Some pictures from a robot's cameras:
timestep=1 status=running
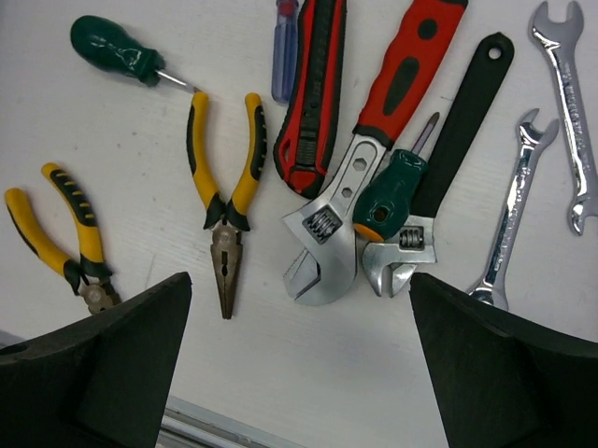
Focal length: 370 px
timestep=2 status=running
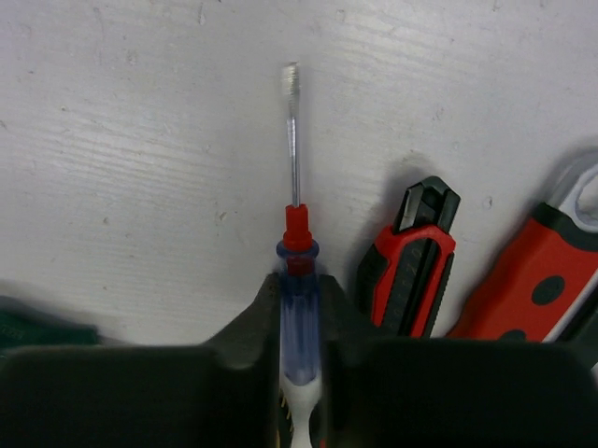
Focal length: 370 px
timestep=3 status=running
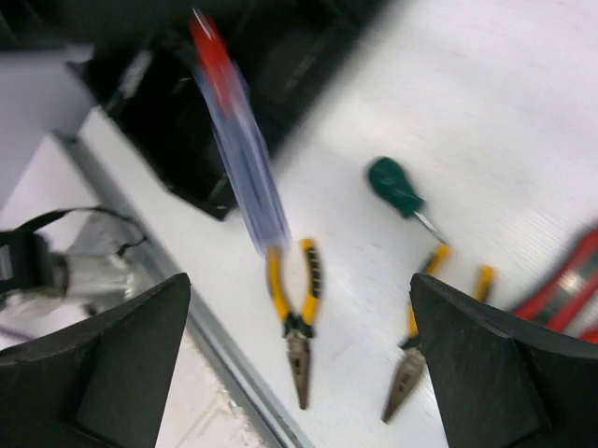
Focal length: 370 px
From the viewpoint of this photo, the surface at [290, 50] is 409 millimetres away.
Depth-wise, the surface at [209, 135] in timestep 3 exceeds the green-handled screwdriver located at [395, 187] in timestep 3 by 135 millimetres.
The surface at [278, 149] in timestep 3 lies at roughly 399 millimetres from the camera.
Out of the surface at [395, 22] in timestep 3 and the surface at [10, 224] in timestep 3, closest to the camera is the surface at [395, 22] in timestep 3.
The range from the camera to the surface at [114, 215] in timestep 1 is 280 millimetres.
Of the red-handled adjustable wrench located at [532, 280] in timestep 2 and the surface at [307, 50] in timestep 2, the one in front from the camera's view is the surface at [307, 50] in timestep 2.
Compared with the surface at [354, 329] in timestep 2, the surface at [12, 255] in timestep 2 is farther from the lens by 51 millimetres.
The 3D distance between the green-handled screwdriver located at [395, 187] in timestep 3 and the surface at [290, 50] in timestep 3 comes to 211 millimetres.
